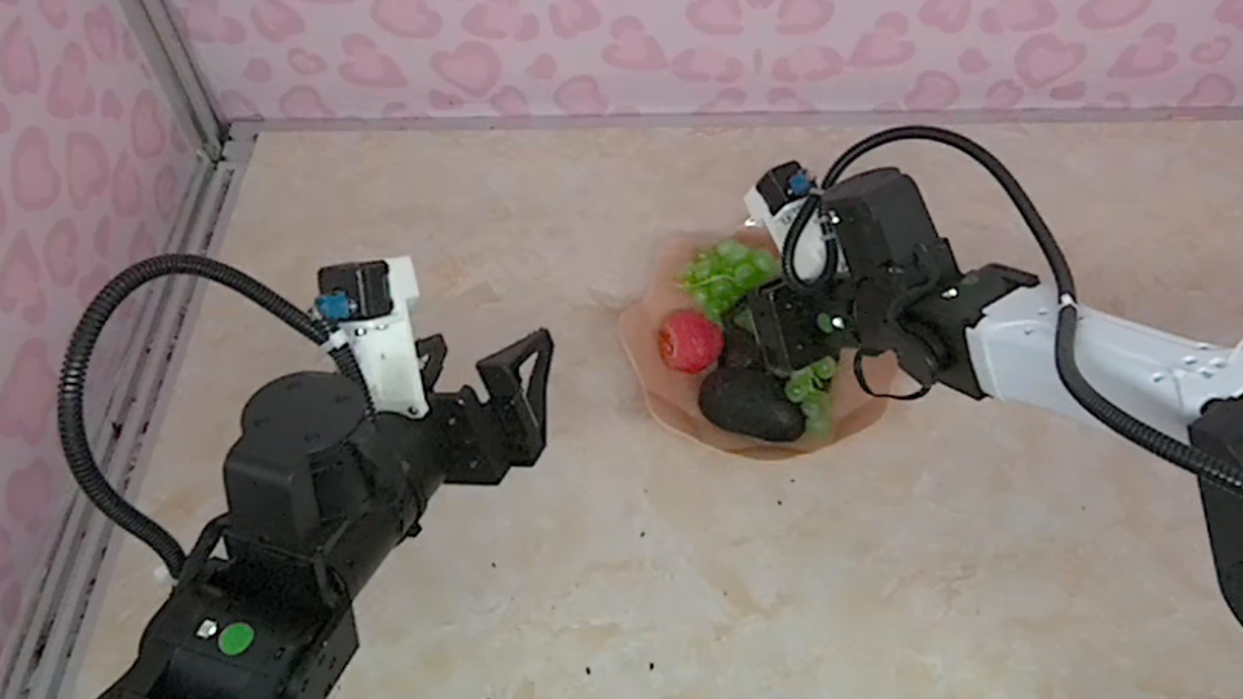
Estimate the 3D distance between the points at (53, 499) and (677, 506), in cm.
54.6
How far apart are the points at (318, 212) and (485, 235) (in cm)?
17.6
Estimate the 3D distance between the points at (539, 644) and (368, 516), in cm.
35.9
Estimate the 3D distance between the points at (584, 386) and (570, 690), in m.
0.27
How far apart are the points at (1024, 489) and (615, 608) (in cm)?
35.4
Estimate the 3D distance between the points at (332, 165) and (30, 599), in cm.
48.2
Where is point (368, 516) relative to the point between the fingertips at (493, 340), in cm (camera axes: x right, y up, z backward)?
-3.1, -7.0, 17.4
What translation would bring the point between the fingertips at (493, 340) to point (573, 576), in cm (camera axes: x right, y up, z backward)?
3.3, -20.5, -16.9
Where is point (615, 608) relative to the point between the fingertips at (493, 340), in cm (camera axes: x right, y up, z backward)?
6.8, -22.5, -15.1
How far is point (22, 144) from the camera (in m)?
0.96
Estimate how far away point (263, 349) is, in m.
1.06
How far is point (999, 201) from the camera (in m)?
0.76
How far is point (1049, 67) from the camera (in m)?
1.22
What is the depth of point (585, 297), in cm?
109.3
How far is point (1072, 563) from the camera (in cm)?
92.6
